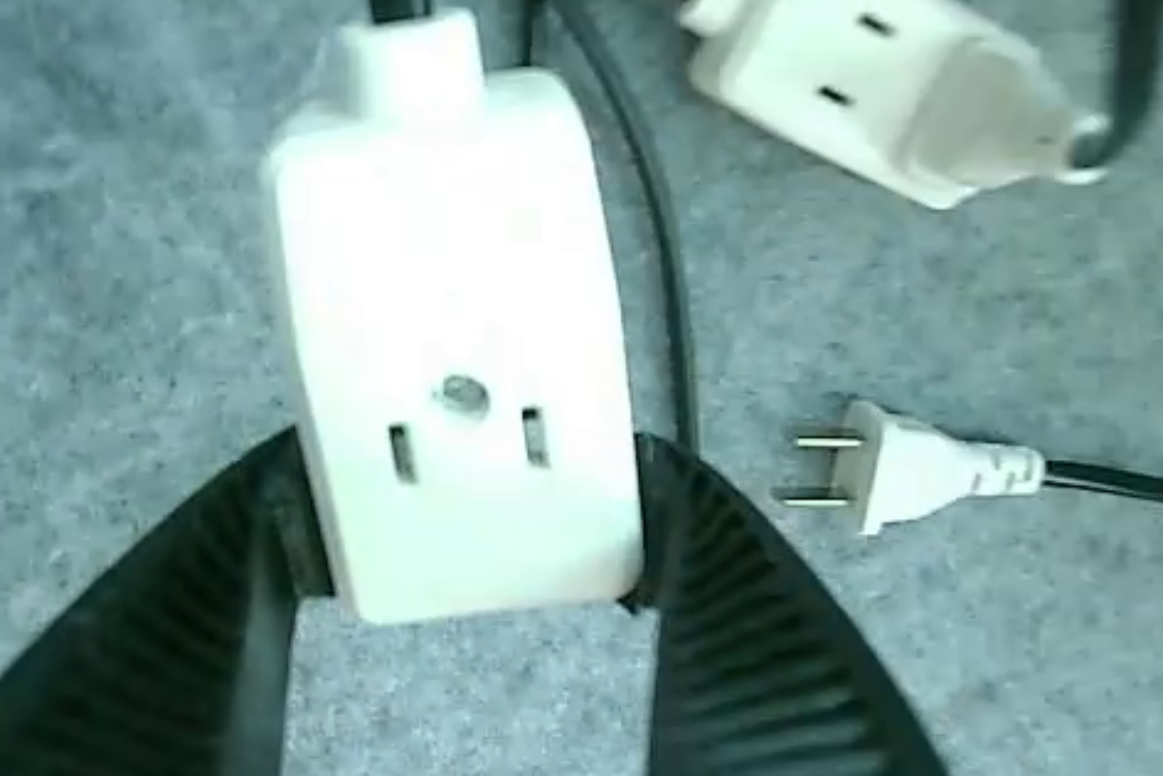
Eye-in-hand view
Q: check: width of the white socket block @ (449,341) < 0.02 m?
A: Nope.
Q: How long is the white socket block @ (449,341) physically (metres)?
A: 0.058 m.
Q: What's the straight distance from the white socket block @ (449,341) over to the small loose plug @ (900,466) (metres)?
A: 0.138 m.
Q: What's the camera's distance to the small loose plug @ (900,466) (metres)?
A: 0.209 m.
